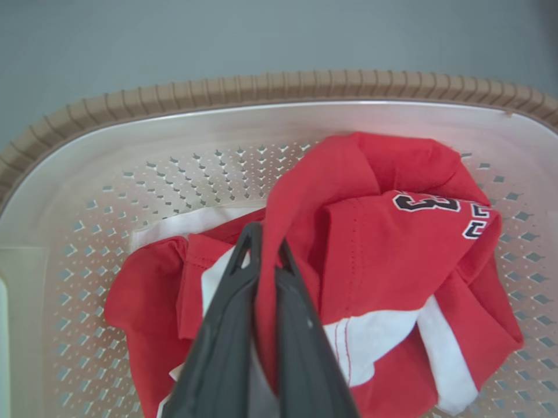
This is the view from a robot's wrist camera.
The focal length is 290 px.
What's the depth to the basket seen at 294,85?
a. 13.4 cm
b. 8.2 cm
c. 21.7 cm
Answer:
a.
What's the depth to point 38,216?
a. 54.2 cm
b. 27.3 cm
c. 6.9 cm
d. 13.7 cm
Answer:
d.
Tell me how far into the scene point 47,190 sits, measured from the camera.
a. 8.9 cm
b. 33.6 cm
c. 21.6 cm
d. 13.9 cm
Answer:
d.
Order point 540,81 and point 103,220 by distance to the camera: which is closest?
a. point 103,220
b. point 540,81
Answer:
a.
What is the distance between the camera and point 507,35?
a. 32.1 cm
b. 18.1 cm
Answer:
a.
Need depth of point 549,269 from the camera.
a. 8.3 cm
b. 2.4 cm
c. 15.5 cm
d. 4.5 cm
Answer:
c.
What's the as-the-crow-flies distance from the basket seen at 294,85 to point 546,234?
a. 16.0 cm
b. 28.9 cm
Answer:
a.
